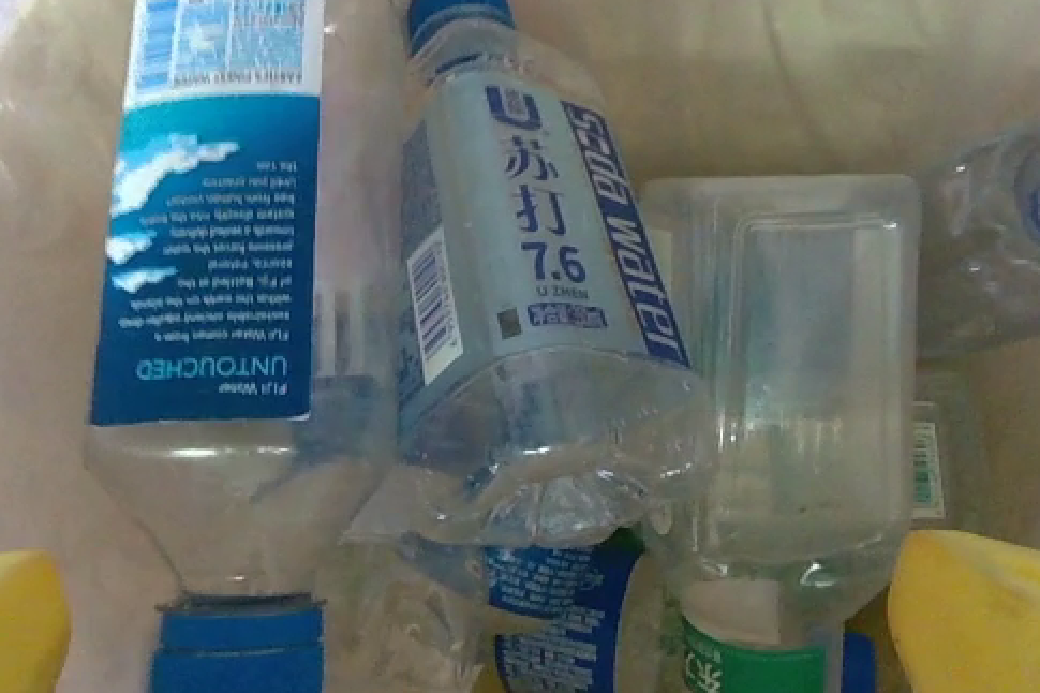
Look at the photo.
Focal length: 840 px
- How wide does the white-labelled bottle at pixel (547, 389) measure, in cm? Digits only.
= 5.6
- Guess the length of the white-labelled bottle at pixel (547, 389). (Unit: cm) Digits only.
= 12.6
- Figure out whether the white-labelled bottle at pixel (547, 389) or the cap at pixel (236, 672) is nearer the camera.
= cap
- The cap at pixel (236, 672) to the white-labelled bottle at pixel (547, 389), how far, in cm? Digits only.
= 7.5
